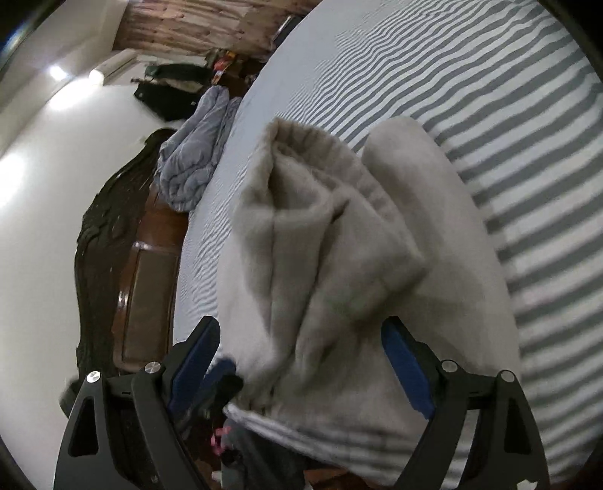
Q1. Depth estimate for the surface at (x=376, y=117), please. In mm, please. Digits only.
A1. 170

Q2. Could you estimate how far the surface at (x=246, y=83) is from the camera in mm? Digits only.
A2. 2103

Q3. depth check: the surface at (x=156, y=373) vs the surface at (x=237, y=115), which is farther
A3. surface at (x=237, y=115)

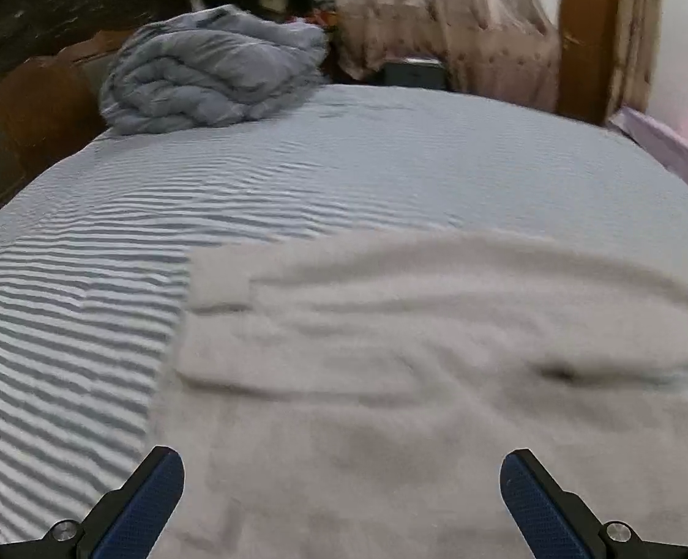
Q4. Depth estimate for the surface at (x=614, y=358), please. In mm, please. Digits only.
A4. 258

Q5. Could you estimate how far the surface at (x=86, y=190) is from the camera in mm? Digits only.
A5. 569

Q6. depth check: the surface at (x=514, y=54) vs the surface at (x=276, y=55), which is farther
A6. surface at (x=514, y=54)

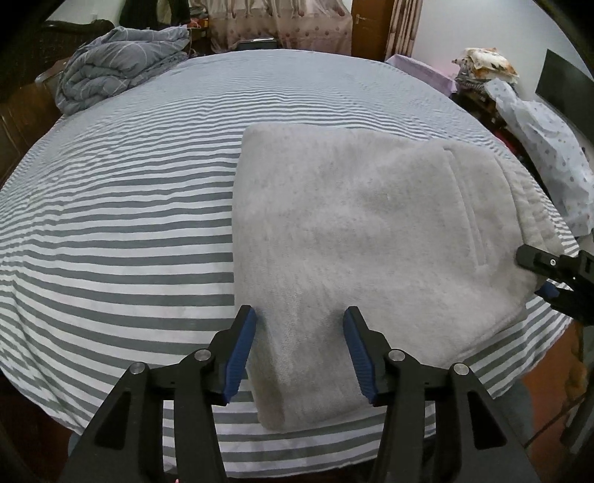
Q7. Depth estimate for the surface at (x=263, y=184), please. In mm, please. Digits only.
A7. 164

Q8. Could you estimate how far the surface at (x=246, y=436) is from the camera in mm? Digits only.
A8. 110

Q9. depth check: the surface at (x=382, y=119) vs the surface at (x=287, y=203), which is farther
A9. surface at (x=382, y=119)

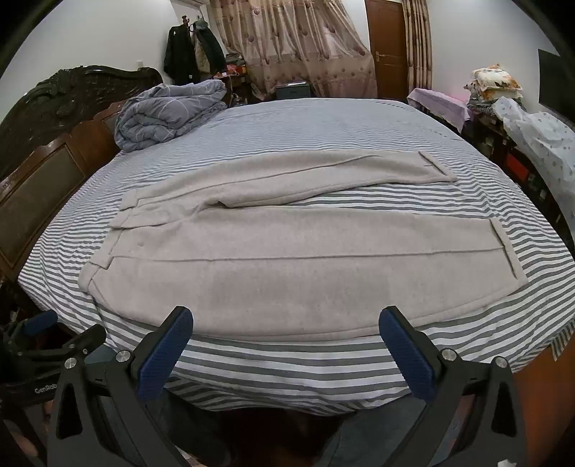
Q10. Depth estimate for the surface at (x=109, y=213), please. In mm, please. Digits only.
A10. 486

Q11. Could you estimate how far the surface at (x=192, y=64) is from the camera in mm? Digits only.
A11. 1643

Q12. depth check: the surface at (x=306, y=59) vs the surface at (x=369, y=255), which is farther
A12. surface at (x=306, y=59)

